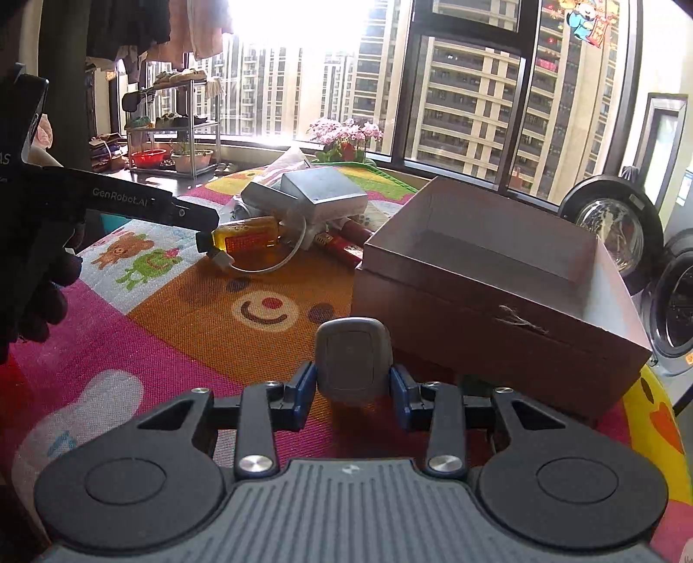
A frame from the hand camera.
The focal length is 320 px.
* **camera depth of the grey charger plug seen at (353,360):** 0.13 metres
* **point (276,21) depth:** 1.68 metres
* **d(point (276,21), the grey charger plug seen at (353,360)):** 2.58 metres
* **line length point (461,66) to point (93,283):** 2.02 metres
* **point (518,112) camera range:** 1.46 metres
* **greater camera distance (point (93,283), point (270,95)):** Point (270,95)
